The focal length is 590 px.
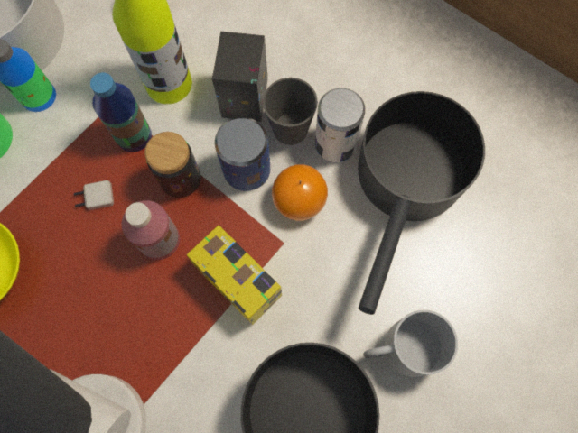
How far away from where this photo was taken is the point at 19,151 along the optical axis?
0.93 m

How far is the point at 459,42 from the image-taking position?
3.211 ft

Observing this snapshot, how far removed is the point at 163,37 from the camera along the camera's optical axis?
2.603 ft

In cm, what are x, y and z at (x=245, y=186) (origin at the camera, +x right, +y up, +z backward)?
(-6.5, 4.5, -87.9)

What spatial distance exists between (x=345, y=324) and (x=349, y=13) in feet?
1.71

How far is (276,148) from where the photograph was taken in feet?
3.03

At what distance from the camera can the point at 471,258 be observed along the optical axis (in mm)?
871

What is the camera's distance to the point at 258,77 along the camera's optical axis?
83.3 cm

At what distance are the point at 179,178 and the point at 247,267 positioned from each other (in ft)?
0.52

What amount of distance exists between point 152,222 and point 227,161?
12.9 centimetres

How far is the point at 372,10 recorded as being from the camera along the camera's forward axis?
99.8 cm

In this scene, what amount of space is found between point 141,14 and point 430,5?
1.661 ft

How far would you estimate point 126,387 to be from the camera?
788 mm

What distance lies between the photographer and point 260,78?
2.810ft

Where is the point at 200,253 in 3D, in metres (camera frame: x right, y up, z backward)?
(-0.120, -0.051, -0.798)

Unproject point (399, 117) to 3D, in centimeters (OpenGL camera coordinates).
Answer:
(17.1, 15.3, -91.1)

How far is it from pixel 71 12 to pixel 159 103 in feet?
0.77

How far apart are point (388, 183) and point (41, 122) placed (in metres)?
0.56
